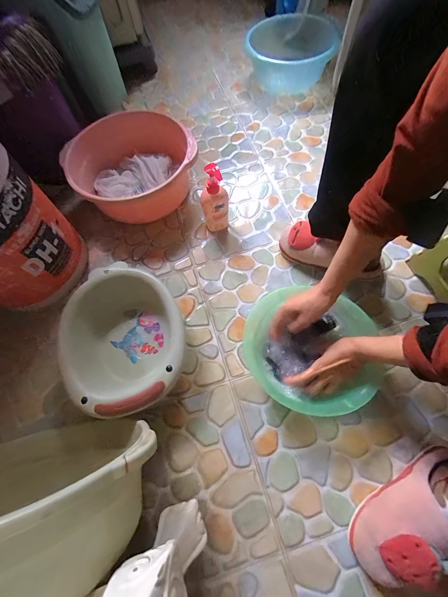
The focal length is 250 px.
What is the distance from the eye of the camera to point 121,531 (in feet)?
1.008

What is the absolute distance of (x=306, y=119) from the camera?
0.850 metres

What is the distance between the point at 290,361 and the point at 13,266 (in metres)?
0.572

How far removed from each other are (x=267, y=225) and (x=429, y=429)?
57.5 centimetres

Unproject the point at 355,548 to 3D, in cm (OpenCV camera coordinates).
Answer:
(20.8, 39.7, 39.8)

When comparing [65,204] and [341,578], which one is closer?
[341,578]

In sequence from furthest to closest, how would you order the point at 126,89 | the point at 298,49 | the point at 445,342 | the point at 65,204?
the point at 126,89, the point at 298,49, the point at 65,204, the point at 445,342

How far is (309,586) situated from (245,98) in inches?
51.70

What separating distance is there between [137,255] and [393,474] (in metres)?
0.724

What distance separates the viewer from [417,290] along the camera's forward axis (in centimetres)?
58.9

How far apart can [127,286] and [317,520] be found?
587 mm

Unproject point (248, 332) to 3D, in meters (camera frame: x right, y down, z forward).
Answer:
(0.050, 0.069, 0.510)

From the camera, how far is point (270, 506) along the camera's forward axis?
45.5 cm

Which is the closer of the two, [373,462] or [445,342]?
[445,342]

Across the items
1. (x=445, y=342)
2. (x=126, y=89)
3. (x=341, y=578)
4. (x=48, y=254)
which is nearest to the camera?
(x=445, y=342)

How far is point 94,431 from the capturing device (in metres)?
0.505

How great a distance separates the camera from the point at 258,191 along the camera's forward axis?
0.741 m

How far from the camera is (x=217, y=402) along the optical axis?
525 millimetres

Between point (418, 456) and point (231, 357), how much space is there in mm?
383

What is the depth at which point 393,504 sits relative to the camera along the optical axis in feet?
1.346

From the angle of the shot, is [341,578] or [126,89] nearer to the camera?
[341,578]

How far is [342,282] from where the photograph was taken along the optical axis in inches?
16.22

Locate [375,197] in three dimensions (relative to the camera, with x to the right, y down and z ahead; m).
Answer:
(0.199, -0.132, 0.329)
